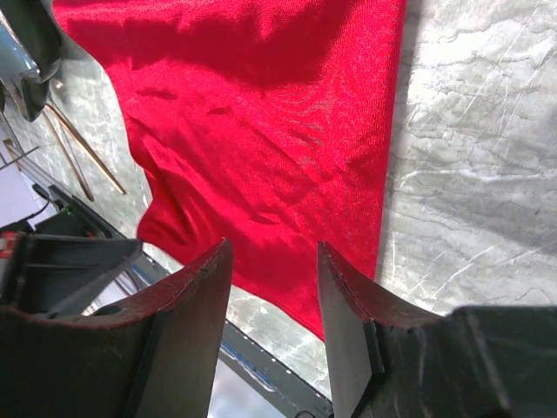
L/R offset to the cloth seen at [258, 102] from the tips, in millimetres?
11 to the left
Distance from the jaw tips to the cloth along the approach axis, in millimetres? Number only.
86
